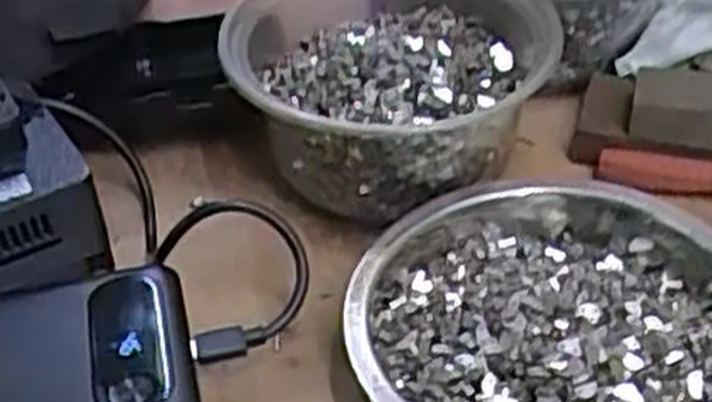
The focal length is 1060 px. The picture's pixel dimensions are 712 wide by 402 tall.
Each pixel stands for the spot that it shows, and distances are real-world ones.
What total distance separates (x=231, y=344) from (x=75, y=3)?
0.157 m

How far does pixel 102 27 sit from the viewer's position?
414 millimetres

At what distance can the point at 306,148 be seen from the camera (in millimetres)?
361

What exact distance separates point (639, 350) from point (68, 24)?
0.243 m

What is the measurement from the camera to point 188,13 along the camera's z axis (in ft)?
1.464

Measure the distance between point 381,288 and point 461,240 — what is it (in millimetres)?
39

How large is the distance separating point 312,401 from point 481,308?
2.36 inches

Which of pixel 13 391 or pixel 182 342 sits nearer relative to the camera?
pixel 13 391

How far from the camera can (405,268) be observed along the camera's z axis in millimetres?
347

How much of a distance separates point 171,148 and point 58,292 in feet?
0.334

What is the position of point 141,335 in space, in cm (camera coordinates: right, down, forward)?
(-6.4, 4.0, 31.5)

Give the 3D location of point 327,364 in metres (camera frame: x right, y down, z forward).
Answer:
(-0.009, 0.052, 0.334)

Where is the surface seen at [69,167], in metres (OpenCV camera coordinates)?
(-0.095, -0.011, 0.354)

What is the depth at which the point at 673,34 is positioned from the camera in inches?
16.25

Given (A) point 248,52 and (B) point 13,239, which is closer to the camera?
(B) point 13,239

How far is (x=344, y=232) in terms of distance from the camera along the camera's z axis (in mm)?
380

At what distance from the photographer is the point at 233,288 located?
37.0 cm

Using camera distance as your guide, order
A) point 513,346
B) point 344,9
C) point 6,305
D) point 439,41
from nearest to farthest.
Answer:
point 513,346 < point 6,305 < point 439,41 < point 344,9

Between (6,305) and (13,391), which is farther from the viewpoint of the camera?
(6,305)

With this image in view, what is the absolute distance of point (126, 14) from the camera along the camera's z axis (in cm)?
42.0

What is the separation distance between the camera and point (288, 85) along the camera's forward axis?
37.0 centimetres

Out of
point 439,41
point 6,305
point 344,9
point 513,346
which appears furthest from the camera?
point 344,9
